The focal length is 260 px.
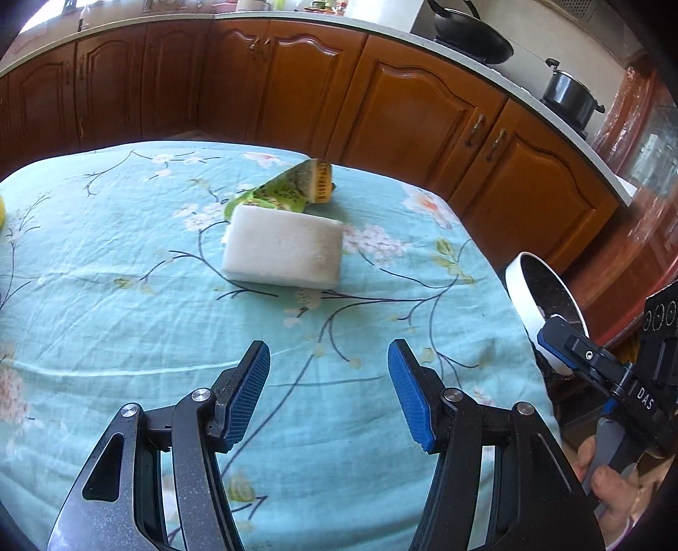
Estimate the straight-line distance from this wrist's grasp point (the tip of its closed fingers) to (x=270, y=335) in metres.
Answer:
0.051

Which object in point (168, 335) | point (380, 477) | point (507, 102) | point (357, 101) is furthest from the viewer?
point (357, 101)

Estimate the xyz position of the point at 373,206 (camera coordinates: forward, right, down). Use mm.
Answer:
(301, 56, -86)

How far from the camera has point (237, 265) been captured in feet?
0.530

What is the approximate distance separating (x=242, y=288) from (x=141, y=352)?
3.40 inches

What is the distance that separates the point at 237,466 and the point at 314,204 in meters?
0.243

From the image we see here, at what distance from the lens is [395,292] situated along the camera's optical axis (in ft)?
0.726

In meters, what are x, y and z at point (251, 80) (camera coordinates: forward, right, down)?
(0.858, -0.327, -0.855)

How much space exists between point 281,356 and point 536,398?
252 mm

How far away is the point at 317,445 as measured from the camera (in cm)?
12.8

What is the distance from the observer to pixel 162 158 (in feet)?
0.839

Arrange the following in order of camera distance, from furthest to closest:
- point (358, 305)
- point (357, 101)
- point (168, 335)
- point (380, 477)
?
point (357, 101) > point (358, 305) > point (168, 335) > point (380, 477)

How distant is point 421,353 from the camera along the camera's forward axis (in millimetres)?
187

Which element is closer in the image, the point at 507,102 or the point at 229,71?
the point at 507,102

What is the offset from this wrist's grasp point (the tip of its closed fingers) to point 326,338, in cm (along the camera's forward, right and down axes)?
(4.4, 0.0, 0.6)

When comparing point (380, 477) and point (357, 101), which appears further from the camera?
point (357, 101)

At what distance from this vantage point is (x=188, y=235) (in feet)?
0.647

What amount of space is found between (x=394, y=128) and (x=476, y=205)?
1.133 feet

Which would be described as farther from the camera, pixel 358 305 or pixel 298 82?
pixel 298 82

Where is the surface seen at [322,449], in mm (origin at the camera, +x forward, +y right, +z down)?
(127, -2, 98)

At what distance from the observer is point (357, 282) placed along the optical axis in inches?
8.52

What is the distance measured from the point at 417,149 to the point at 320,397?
76.9cm

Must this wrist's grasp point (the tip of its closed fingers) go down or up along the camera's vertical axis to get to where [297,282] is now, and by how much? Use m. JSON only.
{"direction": "up", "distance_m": 0.032}

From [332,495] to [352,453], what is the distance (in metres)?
0.029

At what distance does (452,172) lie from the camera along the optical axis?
0.668m

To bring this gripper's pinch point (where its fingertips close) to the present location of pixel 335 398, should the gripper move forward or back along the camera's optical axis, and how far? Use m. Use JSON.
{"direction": "forward", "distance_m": 0.019}

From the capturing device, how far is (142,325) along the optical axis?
0.140 m
